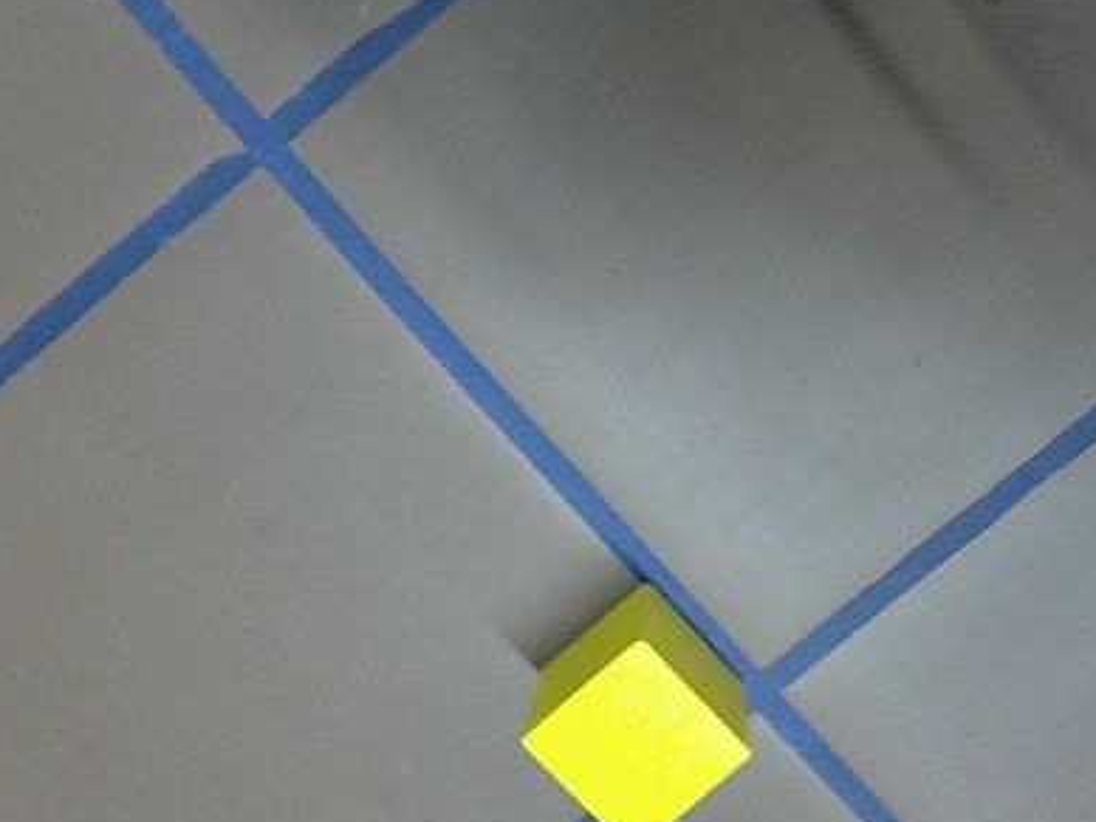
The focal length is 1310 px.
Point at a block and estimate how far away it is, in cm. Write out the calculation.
Pixel: (636, 727)
Opposite edges: (562, 786), (715, 652)
Size in pixels = √((715 − 562)² + (786 − 652)²) = 203 px
True size ≈ 6.6 cm
Distance = focal length × true size ÷ size in pixels = 1310 × 6.6 ÷ 203 = 42.6 cm
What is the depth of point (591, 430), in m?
0.426
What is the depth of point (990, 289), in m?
0.424
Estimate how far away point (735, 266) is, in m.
0.418
